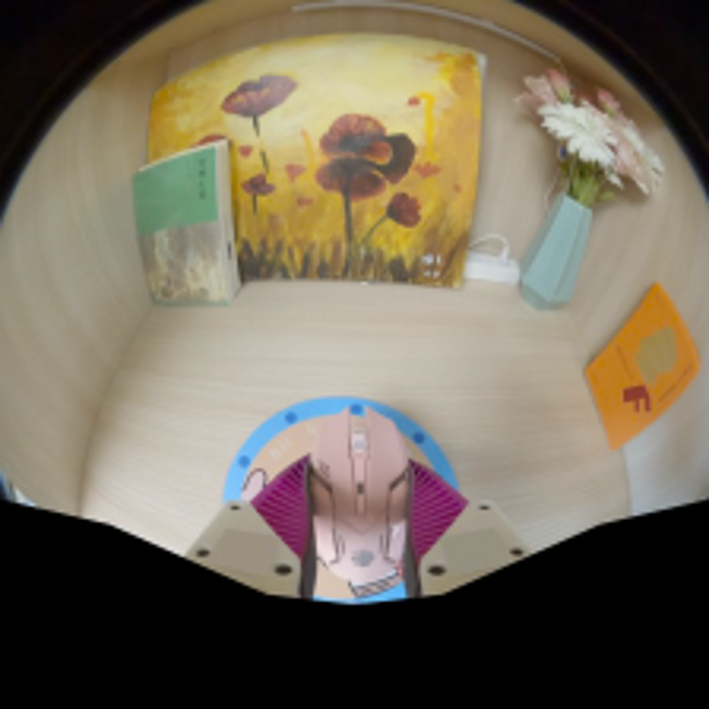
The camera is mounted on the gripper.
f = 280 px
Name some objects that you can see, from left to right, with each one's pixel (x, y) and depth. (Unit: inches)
green book: [181, 204], 10.9 in
round blue mouse pad: [283, 438], 10.0 in
white power strip: [476, 267], 16.3 in
light blue vase: [549, 270], 12.6 in

